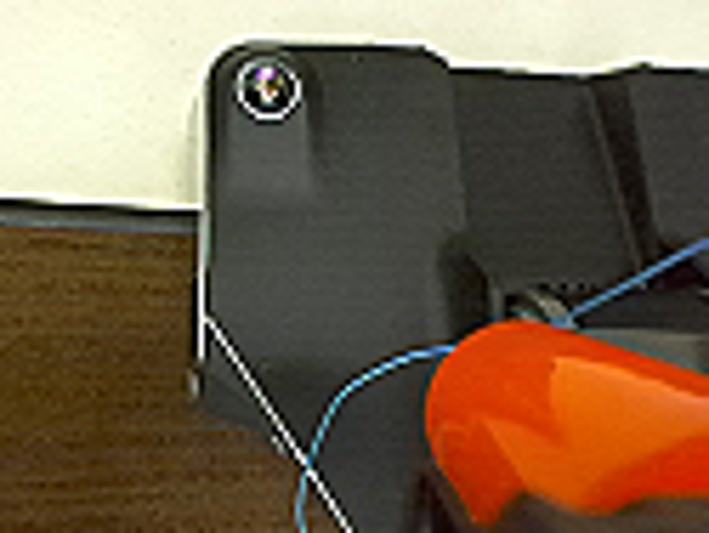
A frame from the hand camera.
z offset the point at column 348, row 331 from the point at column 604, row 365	24.4 cm.
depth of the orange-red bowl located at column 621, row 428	14.5 cm.
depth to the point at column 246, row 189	42.9 cm.
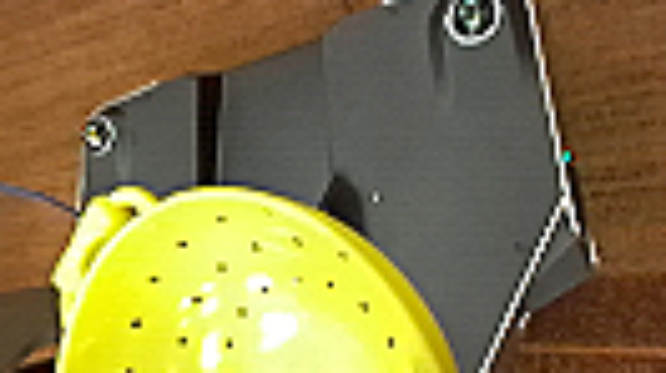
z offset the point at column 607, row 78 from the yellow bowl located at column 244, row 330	36.3 cm.
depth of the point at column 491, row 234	40.4 cm.
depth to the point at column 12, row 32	112.2 cm.
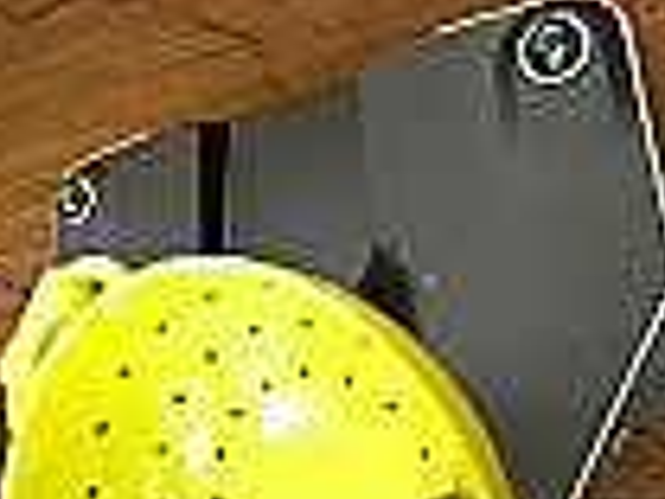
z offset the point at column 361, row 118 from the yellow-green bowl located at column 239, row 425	37.4 cm.
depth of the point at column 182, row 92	87.4 cm.
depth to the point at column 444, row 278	45.3 cm.
